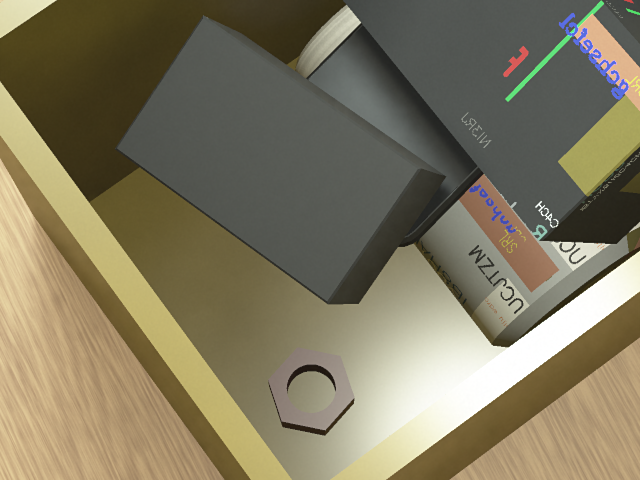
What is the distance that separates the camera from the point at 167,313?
1.961 ft

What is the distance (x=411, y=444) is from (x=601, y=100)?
13.5 centimetres

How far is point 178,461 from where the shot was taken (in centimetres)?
80.7

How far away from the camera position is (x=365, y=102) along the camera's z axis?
0.70 meters

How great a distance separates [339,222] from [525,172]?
0.07 meters

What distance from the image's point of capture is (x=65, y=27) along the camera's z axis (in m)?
0.65

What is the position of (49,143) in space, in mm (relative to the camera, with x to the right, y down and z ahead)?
(-105, -37, 735)

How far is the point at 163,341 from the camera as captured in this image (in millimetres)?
595

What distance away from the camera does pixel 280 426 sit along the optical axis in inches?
31.78

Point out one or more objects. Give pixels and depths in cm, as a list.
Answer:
- nut (315, 364): 79.6 cm

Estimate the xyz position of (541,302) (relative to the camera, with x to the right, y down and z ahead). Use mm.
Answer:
(87, 25, 746)

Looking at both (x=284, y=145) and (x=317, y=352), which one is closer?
(x=284, y=145)

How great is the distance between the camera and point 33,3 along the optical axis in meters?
0.62

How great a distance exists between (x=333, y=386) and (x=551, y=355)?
22.8 cm

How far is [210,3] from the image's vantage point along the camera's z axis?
28.26 inches

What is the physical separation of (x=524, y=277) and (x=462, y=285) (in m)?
0.03

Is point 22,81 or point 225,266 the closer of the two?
point 22,81
